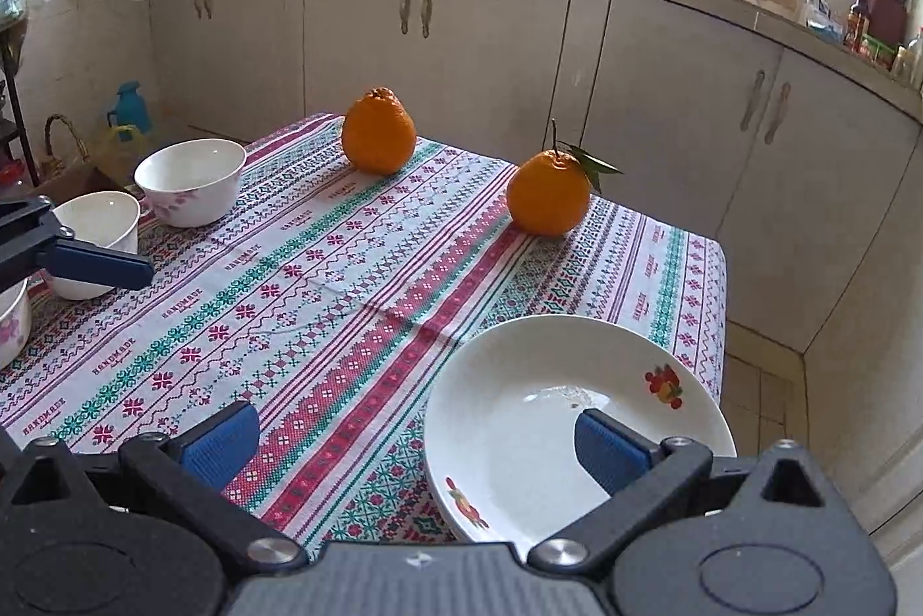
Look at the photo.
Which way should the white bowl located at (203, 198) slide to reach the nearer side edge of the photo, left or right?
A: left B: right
A
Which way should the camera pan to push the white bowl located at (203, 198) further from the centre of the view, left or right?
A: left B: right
B
